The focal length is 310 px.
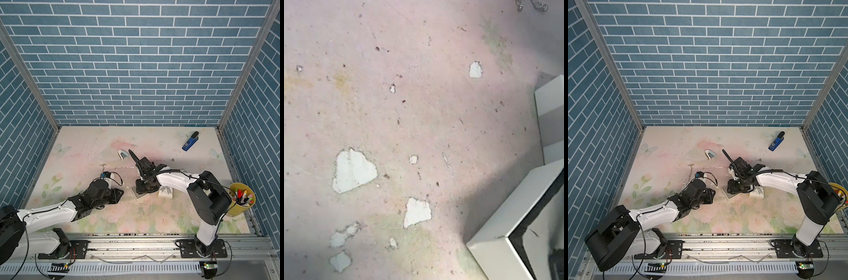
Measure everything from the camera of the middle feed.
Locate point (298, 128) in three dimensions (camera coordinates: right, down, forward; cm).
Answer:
(-5.1, -0.3, 13.6)

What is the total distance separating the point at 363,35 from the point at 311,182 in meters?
0.074

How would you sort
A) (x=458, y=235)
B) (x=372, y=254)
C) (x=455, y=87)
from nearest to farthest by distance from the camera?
(x=372, y=254)
(x=458, y=235)
(x=455, y=87)

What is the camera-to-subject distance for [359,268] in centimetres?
12.9

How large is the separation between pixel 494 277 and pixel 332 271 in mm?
78

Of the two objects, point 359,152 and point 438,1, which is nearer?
point 359,152

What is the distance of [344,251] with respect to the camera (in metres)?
0.128

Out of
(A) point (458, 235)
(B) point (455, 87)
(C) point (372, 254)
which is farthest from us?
(B) point (455, 87)

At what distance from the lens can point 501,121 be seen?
19.2 centimetres

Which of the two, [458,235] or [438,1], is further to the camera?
[438,1]

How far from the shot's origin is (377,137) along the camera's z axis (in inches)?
5.93

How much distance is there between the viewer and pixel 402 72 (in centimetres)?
16.8

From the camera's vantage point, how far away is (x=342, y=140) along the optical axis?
14.3 centimetres

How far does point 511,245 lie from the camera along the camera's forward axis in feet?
0.439

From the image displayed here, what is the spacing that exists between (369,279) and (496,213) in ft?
0.244

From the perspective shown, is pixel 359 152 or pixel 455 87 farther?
pixel 455 87

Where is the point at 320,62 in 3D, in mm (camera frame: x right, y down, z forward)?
(-45, -31, 149)

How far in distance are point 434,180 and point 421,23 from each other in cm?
8.3

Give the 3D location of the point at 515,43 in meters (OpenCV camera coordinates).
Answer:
(0.064, -0.061, 0.219)

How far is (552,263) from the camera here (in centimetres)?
14.1

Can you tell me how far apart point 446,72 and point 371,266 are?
0.106m

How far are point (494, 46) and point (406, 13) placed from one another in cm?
6.2

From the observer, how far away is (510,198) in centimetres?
17.1
